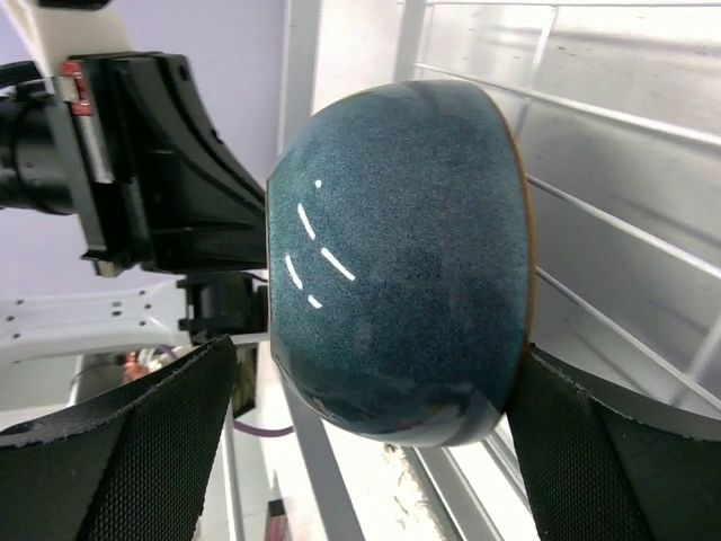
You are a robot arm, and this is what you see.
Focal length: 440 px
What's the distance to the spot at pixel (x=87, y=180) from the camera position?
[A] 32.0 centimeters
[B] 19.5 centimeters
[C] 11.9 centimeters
B
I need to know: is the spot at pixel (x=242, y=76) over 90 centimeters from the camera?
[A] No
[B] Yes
A
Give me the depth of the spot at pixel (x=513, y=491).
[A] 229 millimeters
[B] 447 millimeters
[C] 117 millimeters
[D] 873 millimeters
A
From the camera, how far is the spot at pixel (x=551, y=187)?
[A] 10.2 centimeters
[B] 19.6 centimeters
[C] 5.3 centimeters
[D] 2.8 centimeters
B
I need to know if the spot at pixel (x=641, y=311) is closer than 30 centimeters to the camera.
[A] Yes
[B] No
A
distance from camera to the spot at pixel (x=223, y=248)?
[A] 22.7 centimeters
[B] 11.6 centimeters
A
